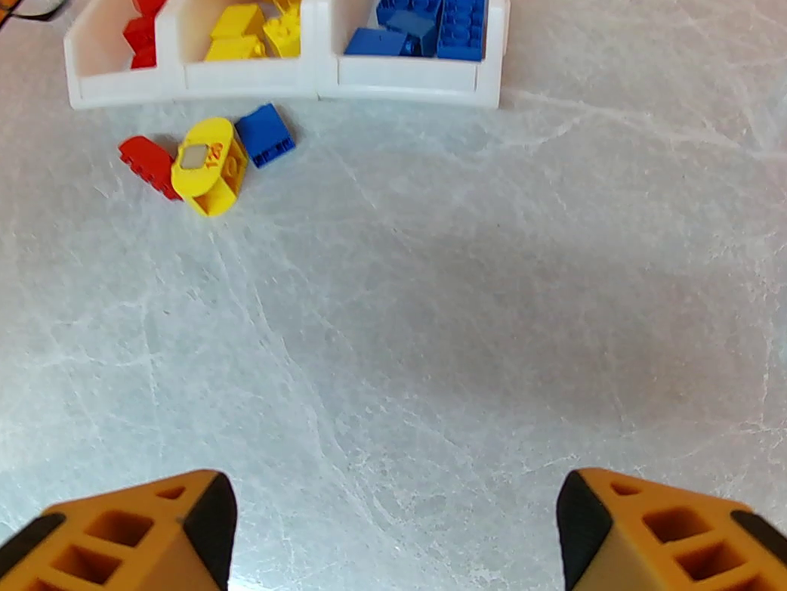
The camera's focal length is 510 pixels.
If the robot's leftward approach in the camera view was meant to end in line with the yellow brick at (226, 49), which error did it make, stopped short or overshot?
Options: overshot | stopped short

stopped short

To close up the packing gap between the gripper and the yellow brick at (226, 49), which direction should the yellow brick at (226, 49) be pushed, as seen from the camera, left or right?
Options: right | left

right

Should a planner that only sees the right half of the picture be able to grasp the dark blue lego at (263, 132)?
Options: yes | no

no

